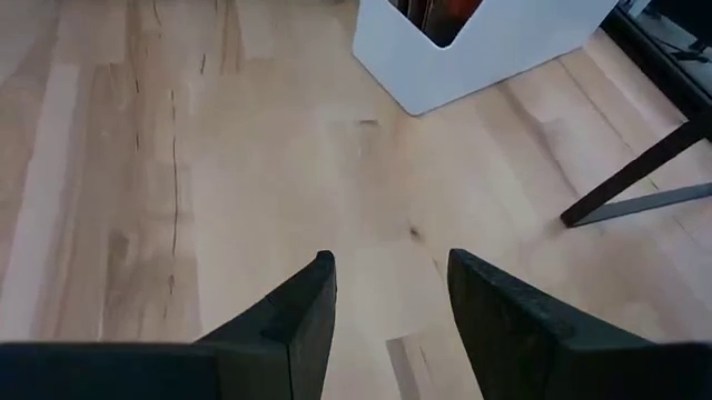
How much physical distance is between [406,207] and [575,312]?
0.173 metres

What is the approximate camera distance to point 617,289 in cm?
23.3

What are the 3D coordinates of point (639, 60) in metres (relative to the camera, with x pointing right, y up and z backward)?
(0.306, 0.154, -0.387)

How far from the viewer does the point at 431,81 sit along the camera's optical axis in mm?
256

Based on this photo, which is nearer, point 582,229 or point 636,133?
point 582,229

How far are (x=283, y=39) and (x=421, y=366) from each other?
10.80 inches

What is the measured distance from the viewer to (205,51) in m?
0.284

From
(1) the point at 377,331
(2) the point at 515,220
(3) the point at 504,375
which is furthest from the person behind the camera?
(2) the point at 515,220

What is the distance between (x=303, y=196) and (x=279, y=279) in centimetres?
5.7

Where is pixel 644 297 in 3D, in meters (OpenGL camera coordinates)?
(0.188, -0.063, -0.234)

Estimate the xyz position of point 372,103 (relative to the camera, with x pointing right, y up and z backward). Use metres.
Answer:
(0.011, 0.078, -0.285)

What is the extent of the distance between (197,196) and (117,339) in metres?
0.086

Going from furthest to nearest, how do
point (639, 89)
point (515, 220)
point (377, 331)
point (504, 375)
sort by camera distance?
1. point (639, 89)
2. point (515, 220)
3. point (377, 331)
4. point (504, 375)

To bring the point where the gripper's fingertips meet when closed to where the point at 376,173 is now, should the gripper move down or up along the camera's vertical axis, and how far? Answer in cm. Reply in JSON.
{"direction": "up", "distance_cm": 3.8}

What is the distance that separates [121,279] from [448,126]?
242mm

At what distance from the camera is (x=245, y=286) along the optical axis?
0.637 feet

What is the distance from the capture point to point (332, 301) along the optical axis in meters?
0.090

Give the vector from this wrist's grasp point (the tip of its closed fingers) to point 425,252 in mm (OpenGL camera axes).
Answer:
(31, -13, -115)

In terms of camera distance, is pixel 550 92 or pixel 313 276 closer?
pixel 313 276

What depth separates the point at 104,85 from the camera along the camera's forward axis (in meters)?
0.250

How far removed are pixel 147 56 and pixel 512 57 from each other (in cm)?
29.4

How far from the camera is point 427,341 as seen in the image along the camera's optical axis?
19.5 cm

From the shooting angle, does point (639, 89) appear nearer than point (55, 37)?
No

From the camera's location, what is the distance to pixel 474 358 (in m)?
0.087

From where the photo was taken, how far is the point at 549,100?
0.327 meters

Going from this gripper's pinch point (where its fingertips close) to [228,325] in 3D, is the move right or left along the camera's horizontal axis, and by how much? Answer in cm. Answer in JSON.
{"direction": "left", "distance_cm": 3.3}

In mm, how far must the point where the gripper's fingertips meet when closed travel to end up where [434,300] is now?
112
